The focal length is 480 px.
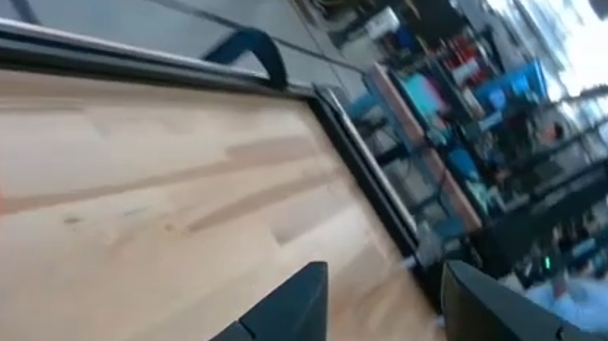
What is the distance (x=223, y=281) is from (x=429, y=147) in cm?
149.0

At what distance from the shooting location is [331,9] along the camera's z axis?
516.1cm

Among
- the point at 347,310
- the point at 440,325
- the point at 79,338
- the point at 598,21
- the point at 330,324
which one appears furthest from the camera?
the point at 598,21

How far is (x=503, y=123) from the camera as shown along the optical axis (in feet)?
6.518

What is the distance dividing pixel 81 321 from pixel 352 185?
53.6cm

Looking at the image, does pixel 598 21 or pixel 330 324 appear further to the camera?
pixel 598 21

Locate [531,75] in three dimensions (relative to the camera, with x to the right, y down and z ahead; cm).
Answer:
(131.2, -55.1, 266.0)

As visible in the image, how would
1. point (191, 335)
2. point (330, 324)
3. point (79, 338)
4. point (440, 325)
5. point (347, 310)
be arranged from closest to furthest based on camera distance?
point (79, 338)
point (191, 335)
point (330, 324)
point (347, 310)
point (440, 325)

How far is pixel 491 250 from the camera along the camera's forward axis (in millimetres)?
703

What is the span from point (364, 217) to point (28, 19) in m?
1.577

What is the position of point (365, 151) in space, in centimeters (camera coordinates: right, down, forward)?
(11.3, -3.4, 85.6)

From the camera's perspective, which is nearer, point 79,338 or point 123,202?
point 79,338

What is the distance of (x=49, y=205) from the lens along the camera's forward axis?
0.930 ft

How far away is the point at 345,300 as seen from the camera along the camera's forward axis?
507 millimetres

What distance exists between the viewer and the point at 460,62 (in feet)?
10.492

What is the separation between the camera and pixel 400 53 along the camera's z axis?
4814mm

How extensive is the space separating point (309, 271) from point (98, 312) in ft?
0.700

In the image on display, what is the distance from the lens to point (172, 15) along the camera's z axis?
2704 mm

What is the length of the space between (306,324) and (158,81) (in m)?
0.417

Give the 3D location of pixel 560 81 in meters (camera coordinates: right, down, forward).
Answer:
(2.258, -0.791, 4.026)

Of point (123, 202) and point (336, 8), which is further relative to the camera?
point (336, 8)

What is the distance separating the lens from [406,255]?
29.92 inches

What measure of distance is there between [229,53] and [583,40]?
4.242m
